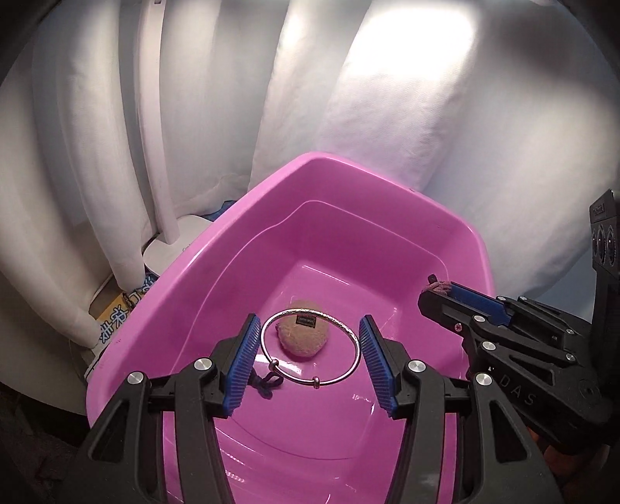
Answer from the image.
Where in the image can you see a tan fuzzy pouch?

(304, 335)

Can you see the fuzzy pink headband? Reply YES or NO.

NO

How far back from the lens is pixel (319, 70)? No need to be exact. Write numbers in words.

twenty-four centimetres

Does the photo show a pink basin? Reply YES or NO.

YES

